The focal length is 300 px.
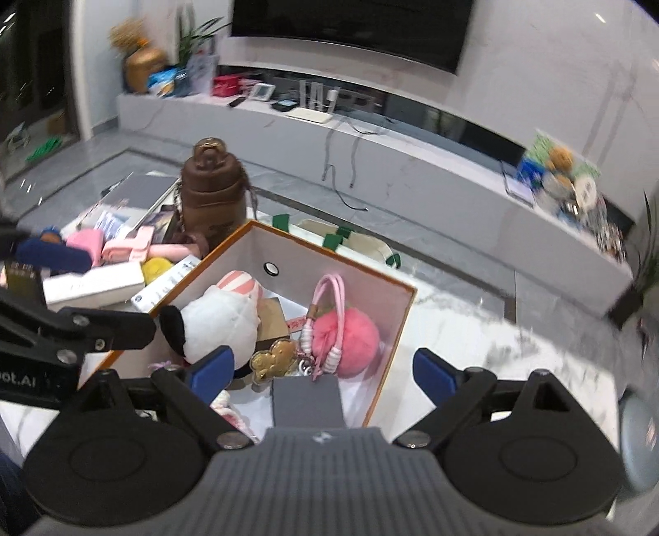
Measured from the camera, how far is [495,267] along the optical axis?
1.265 meters

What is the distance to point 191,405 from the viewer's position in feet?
0.232

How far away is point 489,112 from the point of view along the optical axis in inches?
43.87

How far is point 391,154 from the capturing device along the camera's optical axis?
4.042 feet

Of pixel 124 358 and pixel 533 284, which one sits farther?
pixel 533 284

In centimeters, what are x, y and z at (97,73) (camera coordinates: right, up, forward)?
(-188.0, 176.8, 164.5)

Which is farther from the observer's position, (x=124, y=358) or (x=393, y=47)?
(x=393, y=47)

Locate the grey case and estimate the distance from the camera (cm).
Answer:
(307, 402), 35.1 cm

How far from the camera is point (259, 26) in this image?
1145 millimetres

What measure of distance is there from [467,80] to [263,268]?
1.303m

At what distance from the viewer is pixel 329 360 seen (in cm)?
36.5

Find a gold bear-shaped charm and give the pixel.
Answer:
[273, 358]

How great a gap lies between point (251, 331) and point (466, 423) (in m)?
0.296

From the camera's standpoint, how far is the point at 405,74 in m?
1.157

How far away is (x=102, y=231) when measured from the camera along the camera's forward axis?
499mm

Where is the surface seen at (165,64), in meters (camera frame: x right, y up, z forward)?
(-1.085, 1.521, 1.573)

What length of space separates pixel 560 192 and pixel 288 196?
1.270 m

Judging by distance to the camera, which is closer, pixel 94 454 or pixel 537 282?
pixel 94 454

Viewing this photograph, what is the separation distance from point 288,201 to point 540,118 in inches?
50.23
